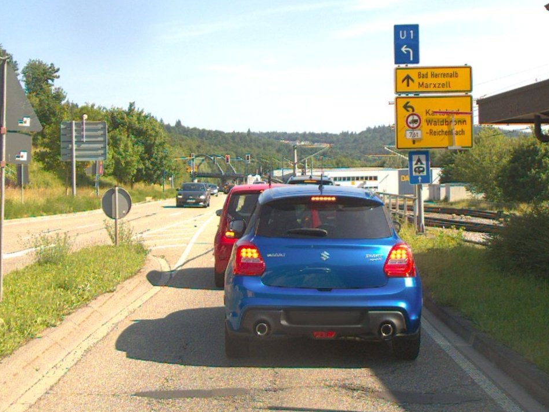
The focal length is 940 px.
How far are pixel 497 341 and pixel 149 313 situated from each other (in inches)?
171

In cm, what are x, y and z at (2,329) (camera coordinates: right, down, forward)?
(-245, 105, 842)

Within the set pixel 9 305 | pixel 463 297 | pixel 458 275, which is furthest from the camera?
pixel 458 275

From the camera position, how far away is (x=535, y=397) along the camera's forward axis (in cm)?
690

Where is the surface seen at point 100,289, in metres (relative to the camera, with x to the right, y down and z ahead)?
(-2.15, 0.99, 11.64)

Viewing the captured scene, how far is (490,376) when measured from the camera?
7.59 metres

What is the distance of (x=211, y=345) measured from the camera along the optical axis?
8959 millimetres

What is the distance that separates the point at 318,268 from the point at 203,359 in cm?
131

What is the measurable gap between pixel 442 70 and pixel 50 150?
49.9m

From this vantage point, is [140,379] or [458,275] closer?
[140,379]

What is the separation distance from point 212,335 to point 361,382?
7.34 feet

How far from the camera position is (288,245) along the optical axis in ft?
26.1

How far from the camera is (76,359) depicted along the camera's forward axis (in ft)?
26.8

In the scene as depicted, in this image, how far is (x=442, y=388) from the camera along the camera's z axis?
25.3 ft

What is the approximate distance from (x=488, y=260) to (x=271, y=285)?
823 centimetres

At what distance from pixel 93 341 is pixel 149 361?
124 cm

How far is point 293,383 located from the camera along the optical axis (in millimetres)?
7575

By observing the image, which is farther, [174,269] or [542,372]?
[174,269]

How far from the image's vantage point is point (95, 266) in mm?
14231

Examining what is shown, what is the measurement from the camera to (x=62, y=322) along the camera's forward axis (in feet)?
30.8

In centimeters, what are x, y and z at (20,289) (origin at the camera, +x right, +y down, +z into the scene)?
(-300, 94, 1107)

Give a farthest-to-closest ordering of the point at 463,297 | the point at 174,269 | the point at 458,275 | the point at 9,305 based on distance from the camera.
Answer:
1. the point at 174,269
2. the point at 458,275
3. the point at 463,297
4. the point at 9,305

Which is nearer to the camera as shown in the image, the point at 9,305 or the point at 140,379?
the point at 140,379
